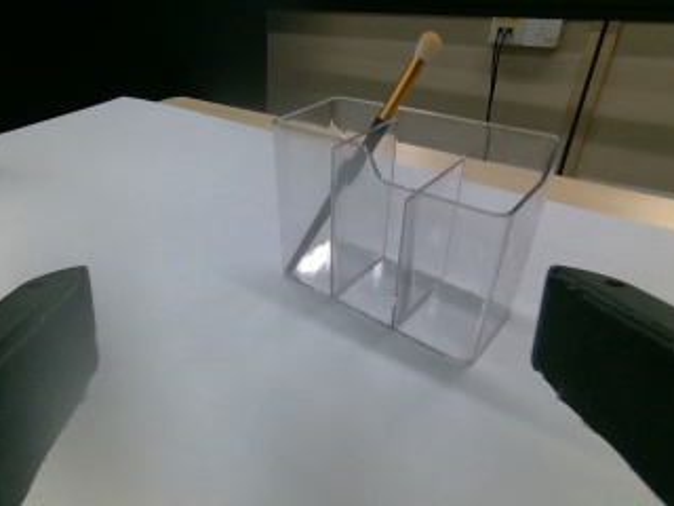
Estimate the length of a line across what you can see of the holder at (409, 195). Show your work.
Real size ≈ 11.4 cm
Edges: (370, 316), (422, 109)
Size in the image = √((422 - 370)² + (316 - 109)²) = 213 px
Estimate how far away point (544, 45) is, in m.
1.215
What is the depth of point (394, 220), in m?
0.213
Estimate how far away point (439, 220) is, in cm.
19.6
